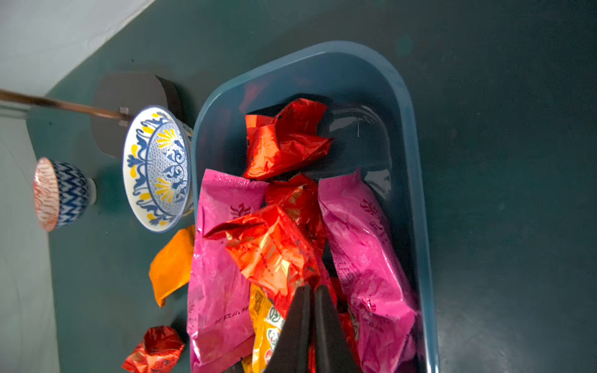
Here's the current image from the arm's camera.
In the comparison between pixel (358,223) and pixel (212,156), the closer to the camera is pixel (358,223).
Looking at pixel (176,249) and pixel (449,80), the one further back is pixel (176,249).
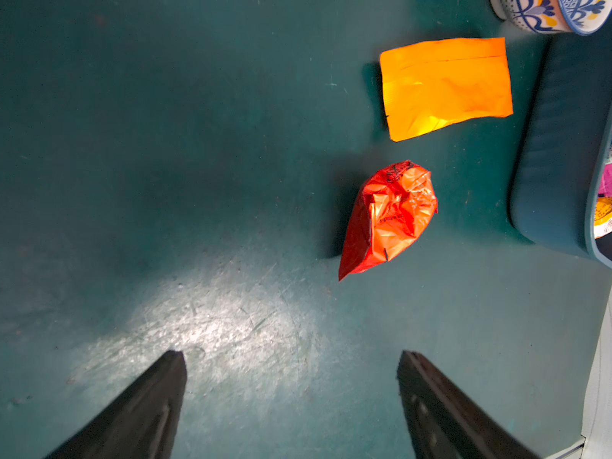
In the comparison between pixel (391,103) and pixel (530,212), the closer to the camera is pixel (391,103).
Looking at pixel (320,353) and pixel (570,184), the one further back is pixel (570,184).
